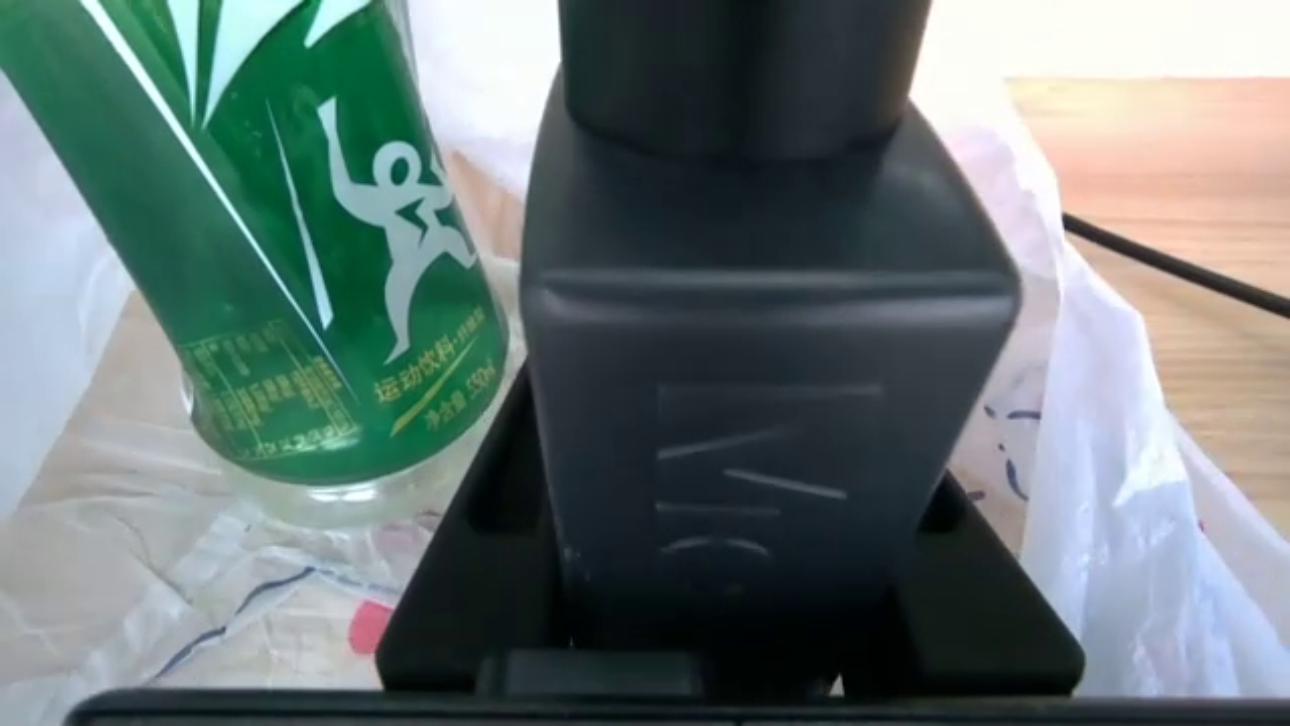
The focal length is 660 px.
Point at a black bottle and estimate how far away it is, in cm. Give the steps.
Location: (772, 289)
Endpoints: (527, 322), (1010, 322)
Apparent size = 1010 - 527 = 483 px
Actual size ~ 3.6 cm
Depth = focal length * actual size / apparent size = 660 * 3.6 / 483 = 4.9 cm
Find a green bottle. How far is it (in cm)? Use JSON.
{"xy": [226, 109], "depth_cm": 8.9}
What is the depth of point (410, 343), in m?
0.128
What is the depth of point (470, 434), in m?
0.154
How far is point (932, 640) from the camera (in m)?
0.068
